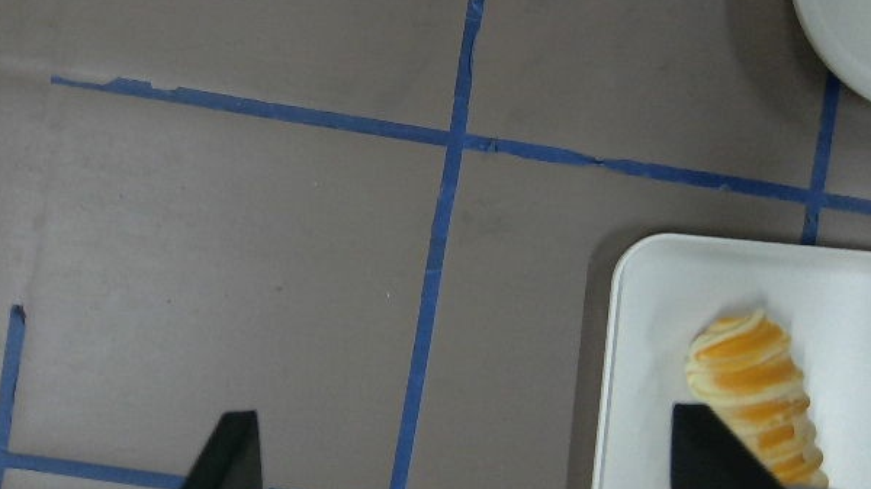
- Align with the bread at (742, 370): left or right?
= right
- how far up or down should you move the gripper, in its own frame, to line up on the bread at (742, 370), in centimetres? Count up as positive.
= -8.0
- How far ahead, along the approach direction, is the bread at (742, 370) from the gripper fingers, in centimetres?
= 22.6
